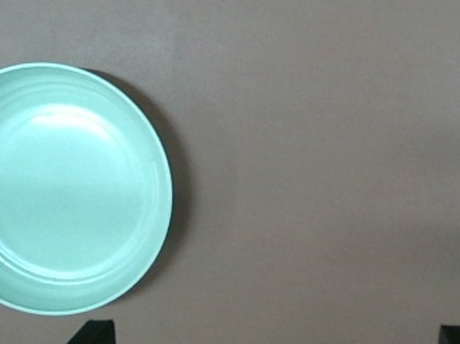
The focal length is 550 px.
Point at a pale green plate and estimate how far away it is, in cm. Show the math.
Position in the image: (48, 185)
Endpoints: (47, 64), (47, 313)
Span in the image = 313 - 64 = 249 px
True span ≈ 19.7 cm
Depth = focal length * true span / span in the image = 550 * 19.7 / 249 = 43.5 cm
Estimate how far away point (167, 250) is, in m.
0.446
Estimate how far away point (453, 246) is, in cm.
43.5
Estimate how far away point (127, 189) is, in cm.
43.8
